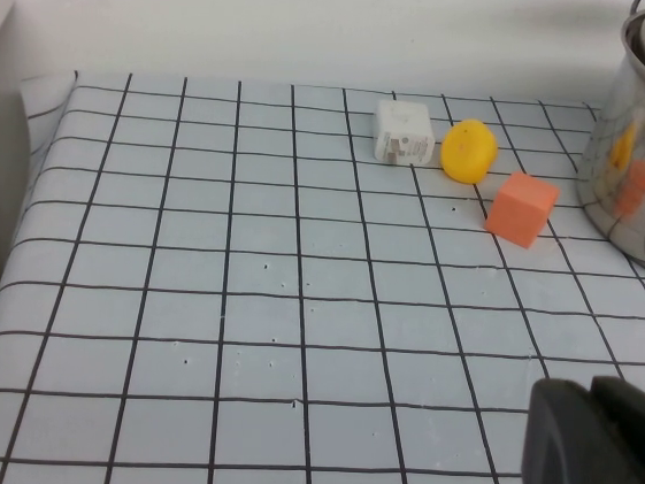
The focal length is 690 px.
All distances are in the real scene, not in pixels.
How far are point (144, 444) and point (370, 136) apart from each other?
0.372 metres

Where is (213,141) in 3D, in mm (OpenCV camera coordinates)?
(-94, -87, 601)

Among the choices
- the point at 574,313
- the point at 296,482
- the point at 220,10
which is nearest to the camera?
the point at 296,482

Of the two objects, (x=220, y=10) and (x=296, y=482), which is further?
(x=220, y=10)

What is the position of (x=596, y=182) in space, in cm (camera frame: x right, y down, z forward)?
(21.8, -4.8, 56.2)

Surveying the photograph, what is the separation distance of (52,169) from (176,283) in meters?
0.163

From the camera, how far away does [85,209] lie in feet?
1.664

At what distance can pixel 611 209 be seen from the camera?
1.787 ft

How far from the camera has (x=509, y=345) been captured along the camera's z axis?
0.452 meters

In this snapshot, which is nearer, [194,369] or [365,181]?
[194,369]

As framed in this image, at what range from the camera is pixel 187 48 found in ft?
2.221

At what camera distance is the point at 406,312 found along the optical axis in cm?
46.5

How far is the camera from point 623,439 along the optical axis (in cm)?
9.1

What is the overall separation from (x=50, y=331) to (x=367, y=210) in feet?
0.829

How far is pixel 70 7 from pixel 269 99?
0.199 m

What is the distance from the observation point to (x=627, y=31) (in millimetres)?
536

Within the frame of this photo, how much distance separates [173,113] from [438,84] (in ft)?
0.894

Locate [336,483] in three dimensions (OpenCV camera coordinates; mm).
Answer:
(7, 125, 359)

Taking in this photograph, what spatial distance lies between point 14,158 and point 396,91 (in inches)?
15.85

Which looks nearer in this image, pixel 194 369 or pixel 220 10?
pixel 194 369

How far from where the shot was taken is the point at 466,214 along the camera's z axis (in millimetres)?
561

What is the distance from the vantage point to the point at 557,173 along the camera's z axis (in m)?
0.628

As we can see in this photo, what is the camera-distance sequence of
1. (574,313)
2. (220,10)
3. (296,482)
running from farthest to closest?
(220,10) → (574,313) → (296,482)
